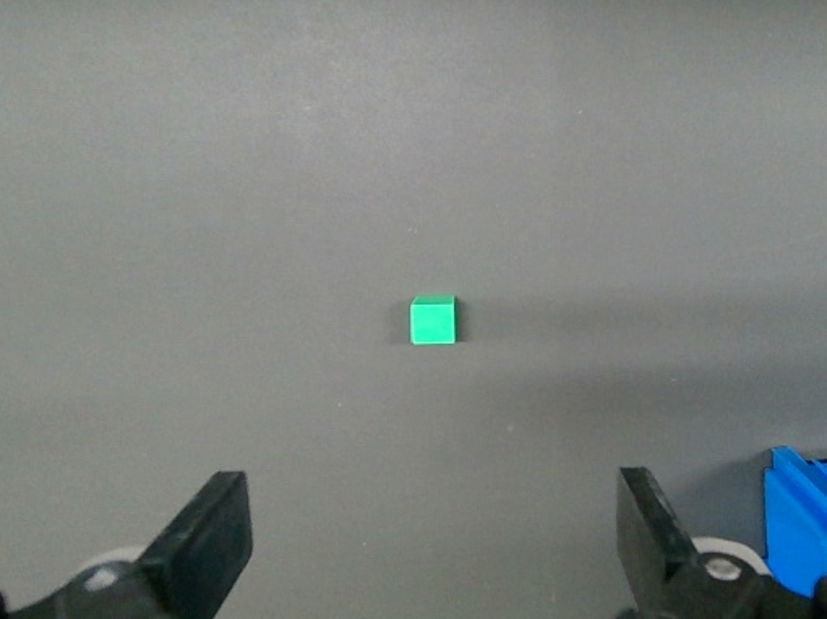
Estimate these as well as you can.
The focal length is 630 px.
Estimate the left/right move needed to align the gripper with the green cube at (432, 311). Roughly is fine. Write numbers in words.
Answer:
three centimetres left
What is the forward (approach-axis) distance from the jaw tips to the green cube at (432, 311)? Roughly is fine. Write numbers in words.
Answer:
thirty-seven centimetres
